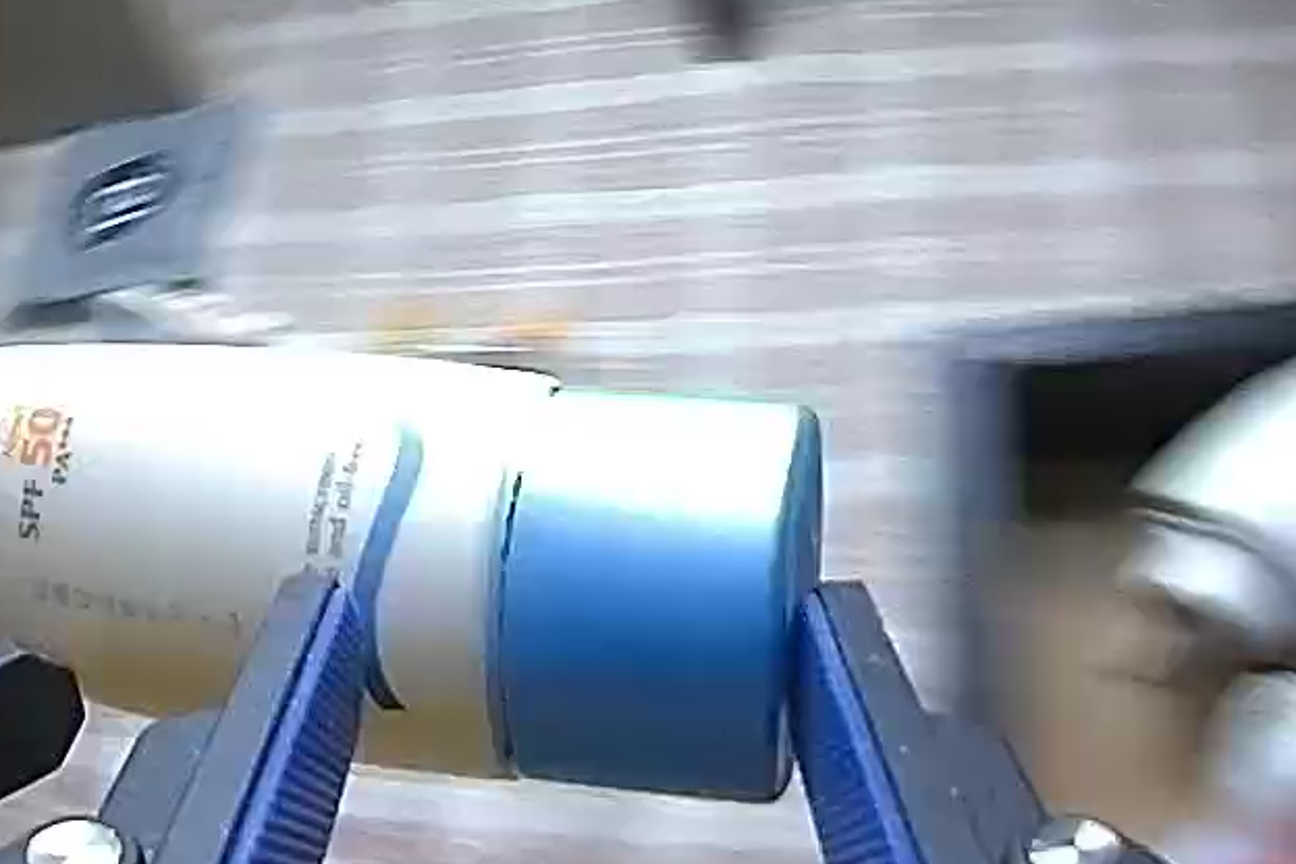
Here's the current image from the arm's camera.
If the robot kept only the right half of the image, would the part of the black container at column 1058, row 397 still be visible?
a) no b) yes
Answer: b
Scanning this image left to right, as in English, would you reach the black container at column 1058, row 397 after or before the centre?
a) after b) before
Answer: a
